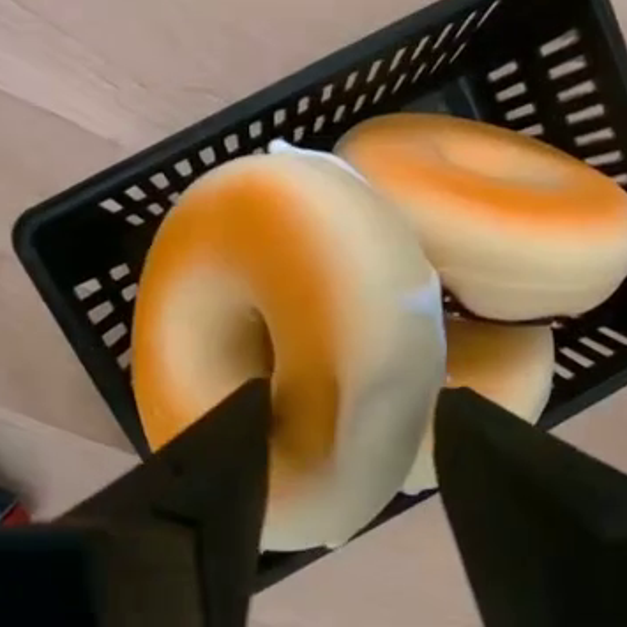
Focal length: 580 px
Given the glazed bagel seen at (292, 281) and the black basket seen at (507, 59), the closer one to the gripper is the glazed bagel.
